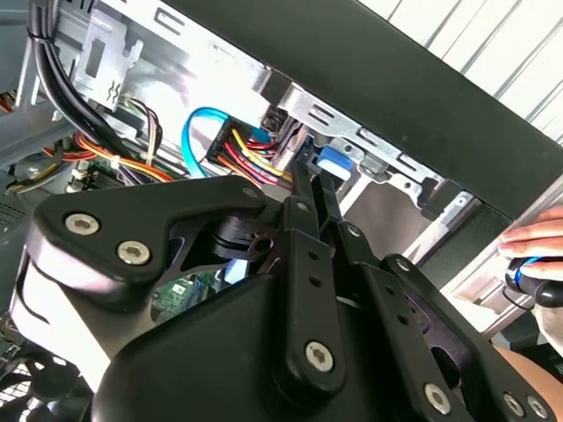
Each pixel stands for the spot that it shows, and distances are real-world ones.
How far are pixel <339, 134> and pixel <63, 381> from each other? That's roughly 368 millimetres.
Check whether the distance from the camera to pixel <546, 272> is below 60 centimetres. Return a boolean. True
